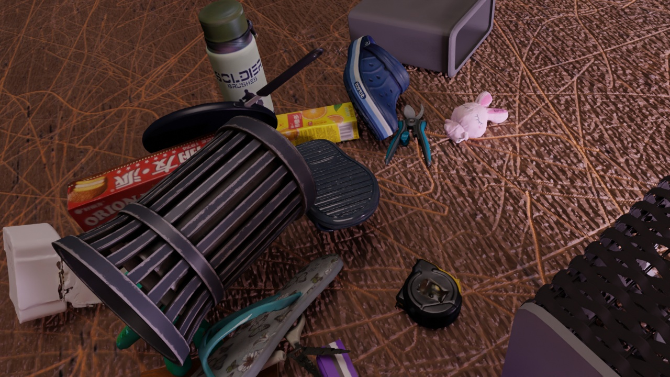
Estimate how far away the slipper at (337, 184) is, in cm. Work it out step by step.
Edges: (323, 139), (338, 230)
True span across the line of sight ≈ 13.1 cm
Span in the image = sqrt((338 - 323)^2 + (230 - 139)^2) = 92 px
Focal length ≈ 480 px
Distance from the camera = focal length * true span / span in the image = 480 * 13.1 / 92 = 68.3 cm
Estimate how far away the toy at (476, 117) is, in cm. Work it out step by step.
Edges: (455, 143), (505, 109)
True span across the line of sight ≈ 9.5 cm
Span in the image = sqrt((505 - 455)^2 + (143 - 109)^2) = 60 px
Distance from the camera = focal length * true span / span in the image = 480 * 9.5 / 60 = 76.0 cm
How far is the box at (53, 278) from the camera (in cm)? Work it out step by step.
Edges: (34, 223), (56, 314)
True span across the line of sight ≈ 12.2 cm
Span in the image = sqrt((56 - 34)^2 + (314 - 223)^2) = 94 px
Distance from the camera = focal length * true span / span in the image = 480 * 12.2 / 94 = 62.3 cm
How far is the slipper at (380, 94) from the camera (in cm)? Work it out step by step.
Edges: (350, 44), (397, 128)
True span across the line of sight ≈ 16.4 cm
Span in the image = sqrt((397 - 350)^2 + (128 - 44)^2) = 96 px
Distance from the camera = focal length * true span / span in the image = 480 * 16.4 / 96 = 82.0 cm
